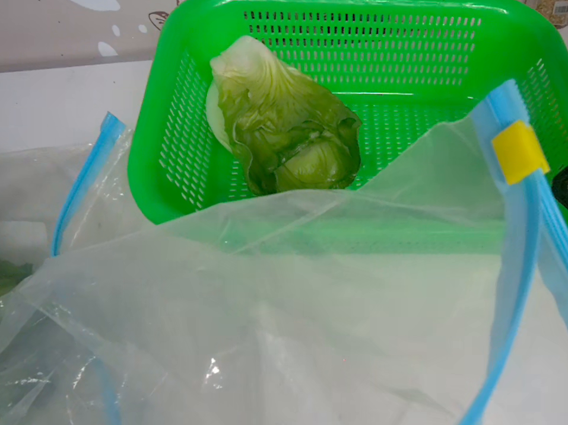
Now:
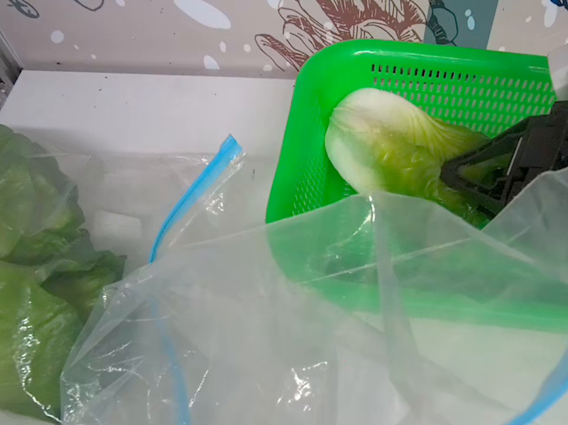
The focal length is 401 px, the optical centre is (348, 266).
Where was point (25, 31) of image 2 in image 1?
out of view
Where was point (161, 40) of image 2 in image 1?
[46, 31]
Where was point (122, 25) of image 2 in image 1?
out of view
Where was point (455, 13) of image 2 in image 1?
out of view
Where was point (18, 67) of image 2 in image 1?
out of view
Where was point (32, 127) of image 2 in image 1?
out of view
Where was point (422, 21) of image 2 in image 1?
out of view
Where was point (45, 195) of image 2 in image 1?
out of view
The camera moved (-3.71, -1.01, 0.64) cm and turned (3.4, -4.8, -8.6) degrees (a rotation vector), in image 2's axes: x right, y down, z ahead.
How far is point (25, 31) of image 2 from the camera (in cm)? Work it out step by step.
Same point in image 1: out of view, so can't triangulate
Depth by eye ≈ 49.7 cm
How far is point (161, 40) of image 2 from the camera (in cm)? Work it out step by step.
Same point in image 1: (46, 31)
Lens distortion: small, but non-square pixels can throw off triangulation
Depth by eye ≈ 51.4 cm
